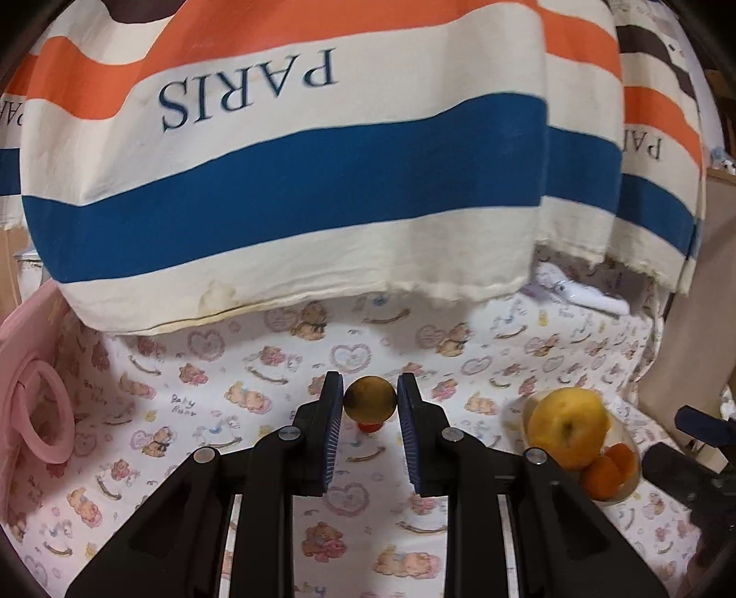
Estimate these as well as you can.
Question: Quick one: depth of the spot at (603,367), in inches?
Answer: Maybe 13.3 inches.

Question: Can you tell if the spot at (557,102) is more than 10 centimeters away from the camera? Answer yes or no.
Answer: Yes.

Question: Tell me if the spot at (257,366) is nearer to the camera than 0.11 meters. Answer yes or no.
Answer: No.

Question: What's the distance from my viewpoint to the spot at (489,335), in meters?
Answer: Depth: 0.256 meters.

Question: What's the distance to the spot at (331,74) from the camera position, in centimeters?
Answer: That's 13.3 centimeters.

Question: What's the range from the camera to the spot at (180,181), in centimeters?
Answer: 14.0 centimeters.

